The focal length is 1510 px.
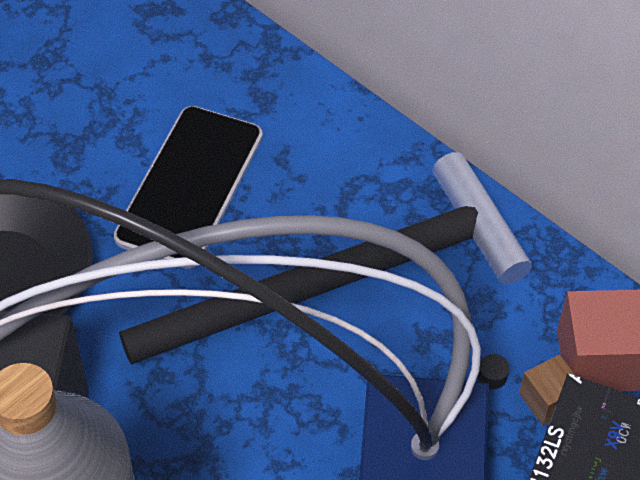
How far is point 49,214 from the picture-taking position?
1.127 metres

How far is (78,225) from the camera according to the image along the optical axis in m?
1.114

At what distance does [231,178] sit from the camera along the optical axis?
1158 millimetres

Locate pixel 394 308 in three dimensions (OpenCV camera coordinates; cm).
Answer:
(5.5, 5.0, 110.2)

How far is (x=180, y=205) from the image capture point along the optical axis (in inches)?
44.98

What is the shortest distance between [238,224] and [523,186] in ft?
2.538

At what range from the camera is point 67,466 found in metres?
0.732

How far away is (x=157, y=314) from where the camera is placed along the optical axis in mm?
1096

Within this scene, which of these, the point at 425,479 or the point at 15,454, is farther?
the point at 425,479

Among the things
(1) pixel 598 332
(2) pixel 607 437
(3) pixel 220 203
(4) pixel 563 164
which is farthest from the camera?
(4) pixel 563 164

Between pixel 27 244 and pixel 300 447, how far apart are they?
0.864ft

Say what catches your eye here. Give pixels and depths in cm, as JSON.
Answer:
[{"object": "phone", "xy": [193, 175], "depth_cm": 115.9}, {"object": "cube", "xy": [544, 387], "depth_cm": 103.2}]

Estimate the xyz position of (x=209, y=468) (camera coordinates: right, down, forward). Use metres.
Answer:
(-0.075, 0.156, 1.026)

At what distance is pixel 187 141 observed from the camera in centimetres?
117.8

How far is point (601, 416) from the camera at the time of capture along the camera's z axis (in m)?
0.971

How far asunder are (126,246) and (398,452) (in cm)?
27.4

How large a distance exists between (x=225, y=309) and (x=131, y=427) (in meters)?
0.106

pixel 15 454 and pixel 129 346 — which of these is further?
pixel 129 346
